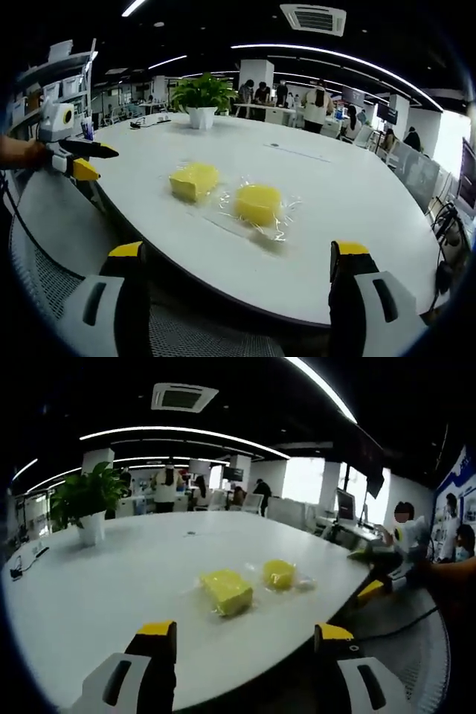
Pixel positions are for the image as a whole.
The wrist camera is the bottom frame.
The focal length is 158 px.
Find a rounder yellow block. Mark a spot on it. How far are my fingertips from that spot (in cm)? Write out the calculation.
Where the fingertips would meet: pixel (243, 612), depth: about 12.4 cm
Rounder yellow block: pixel (279, 573), depth: about 35.0 cm
Ahead = object depth - fingertip depth = 35.0 - 12.4 = 22.6 cm
Right of the fingertips: about 7.8 cm
Down from the fingertips: about -0.1 cm
Distance = sqrt(ahead^2 + right^2 + down^2) = sqrt(22.6^2 + 7.8^2 + (-0.1)^2) = 23.9 cm
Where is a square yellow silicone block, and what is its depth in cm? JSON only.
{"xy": [227, 591], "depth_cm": 26.1}
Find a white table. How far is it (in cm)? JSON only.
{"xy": [111, 580], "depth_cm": 27.2}
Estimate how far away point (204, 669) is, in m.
0.16
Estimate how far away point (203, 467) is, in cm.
307.7
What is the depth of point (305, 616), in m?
0.27
